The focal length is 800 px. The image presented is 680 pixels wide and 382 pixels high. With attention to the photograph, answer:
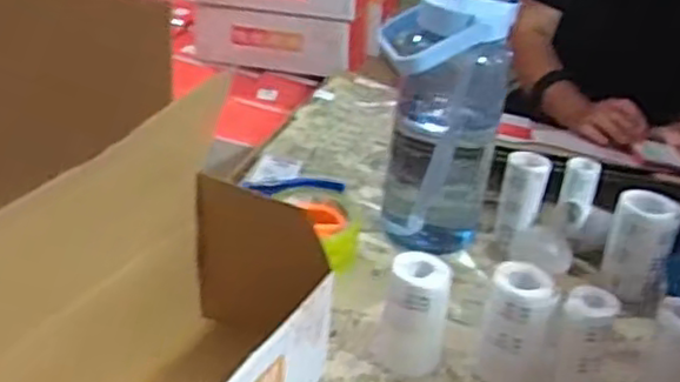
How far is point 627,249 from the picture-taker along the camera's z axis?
0.819 metres

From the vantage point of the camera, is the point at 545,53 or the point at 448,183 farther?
the point at 545,53

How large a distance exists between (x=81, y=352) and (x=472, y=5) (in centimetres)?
46.2

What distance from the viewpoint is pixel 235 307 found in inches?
27.90

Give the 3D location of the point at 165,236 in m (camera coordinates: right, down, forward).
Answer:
(-0.140, 0.037, 0.645)

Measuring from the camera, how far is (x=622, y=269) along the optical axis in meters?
0.824

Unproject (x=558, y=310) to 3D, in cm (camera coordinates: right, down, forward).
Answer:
(17.9, 9.9, 65.2)

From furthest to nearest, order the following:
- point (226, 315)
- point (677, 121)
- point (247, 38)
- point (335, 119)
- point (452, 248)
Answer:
point (247, 38), point (677, 121), point (335, 119), point (452, 248), point (226, 315)

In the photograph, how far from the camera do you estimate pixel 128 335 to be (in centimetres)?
62.8

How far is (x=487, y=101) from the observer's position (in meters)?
0.820

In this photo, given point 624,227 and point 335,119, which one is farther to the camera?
point 335,119

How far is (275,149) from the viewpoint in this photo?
3.628 ft

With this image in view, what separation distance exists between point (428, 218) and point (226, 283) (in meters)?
0.279

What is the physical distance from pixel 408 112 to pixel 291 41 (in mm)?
719

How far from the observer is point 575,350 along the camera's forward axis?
659 millimetres

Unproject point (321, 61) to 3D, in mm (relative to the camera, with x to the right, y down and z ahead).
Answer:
(-34, -243, 1498)

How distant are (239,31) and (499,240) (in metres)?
0.820

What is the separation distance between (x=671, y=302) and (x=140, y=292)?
43.8 centimetres

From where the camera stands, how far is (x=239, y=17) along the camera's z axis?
5.018 feet

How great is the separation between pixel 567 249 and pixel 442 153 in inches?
6.90

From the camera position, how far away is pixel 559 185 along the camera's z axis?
89.8cm

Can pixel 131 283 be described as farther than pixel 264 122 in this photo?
No

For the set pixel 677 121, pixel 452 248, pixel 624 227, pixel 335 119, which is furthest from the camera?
pixel 677 121
